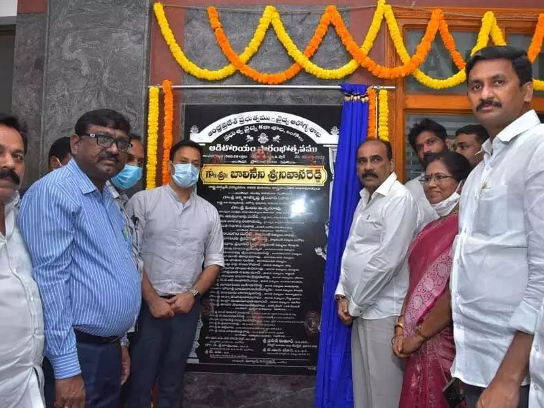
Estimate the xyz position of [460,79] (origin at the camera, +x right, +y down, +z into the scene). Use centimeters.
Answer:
(147, -98, 353)

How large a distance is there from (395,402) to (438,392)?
495 millimetres

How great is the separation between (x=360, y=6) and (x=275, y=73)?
88 centimetres

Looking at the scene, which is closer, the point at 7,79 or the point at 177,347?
the point at 177,347

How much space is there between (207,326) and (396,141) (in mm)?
2055

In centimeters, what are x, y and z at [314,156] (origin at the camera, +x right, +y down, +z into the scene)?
(33, -37, 352)

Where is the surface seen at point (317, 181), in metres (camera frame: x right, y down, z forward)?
(0.35, -0.18, 3.50)

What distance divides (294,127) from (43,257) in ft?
7.47

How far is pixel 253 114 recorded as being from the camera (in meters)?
3.58

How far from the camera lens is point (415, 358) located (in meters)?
2.20

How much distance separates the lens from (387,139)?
3509 millimetres

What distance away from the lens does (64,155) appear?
9.86 feet

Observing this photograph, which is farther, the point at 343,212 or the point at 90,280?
the point at 343,212

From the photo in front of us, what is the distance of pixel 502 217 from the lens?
141 centimetres

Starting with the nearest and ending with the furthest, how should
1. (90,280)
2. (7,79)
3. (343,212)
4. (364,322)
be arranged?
1. (90,280)
2. (364,322)
3. (343,212)
4. (7,79)

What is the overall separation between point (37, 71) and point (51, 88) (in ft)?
1.04

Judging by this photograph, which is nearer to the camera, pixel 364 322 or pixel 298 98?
pixel 364 322

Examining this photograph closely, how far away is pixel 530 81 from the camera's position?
155 centimetres

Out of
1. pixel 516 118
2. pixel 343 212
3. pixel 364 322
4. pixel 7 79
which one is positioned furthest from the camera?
pixel 7 79

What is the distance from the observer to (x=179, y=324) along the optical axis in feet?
9.54

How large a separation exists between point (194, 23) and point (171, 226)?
5.84 feet

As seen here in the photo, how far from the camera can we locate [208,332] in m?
3.43

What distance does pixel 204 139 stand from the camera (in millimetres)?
3566
